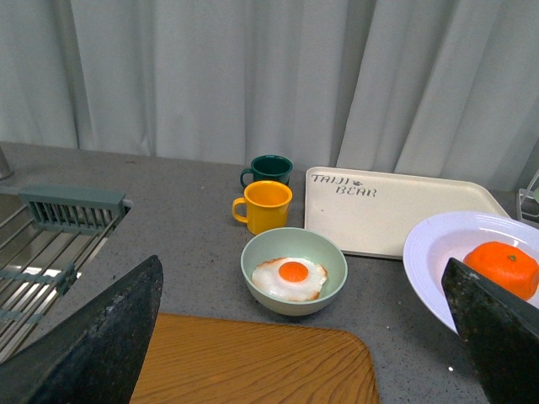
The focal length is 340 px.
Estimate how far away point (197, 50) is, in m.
0.64
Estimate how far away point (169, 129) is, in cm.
74.0
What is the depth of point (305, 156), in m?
0.74
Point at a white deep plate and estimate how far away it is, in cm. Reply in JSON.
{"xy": [444, 236], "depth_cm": 45.9}
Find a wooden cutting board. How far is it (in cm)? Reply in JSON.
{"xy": [200, 359], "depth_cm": 35.6}
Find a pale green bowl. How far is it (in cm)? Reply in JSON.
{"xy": [283, 241], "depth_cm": 48.3}
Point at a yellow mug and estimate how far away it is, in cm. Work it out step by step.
Position in the image: (266, 193)
Opposite edges: (234, 200), (287, 212)
Size in pixels = sqrt((287 - 234)^2 + (212 - 200)^2) = 54 px
Actual size ≈ 8.8 cm
Distance from the camera = focal length * actual size / size in pixels = 340 * 8.8 / 54 = 55.4 cm
